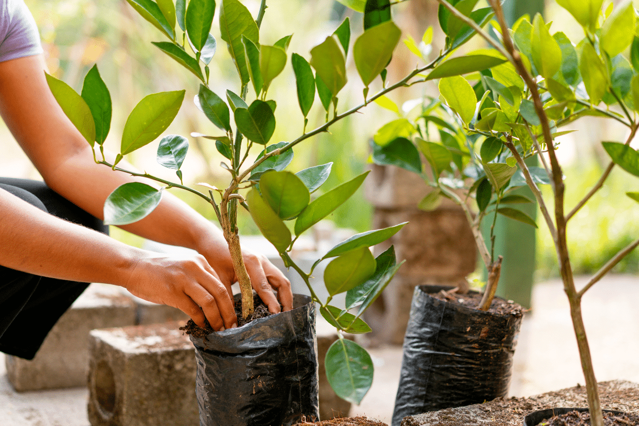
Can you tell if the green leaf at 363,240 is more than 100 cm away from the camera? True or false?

False

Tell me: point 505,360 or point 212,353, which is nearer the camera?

Point 212,353

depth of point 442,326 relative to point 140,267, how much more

Approx. 18.1 cm

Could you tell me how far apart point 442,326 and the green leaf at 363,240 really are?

Approx. 31.9 cm

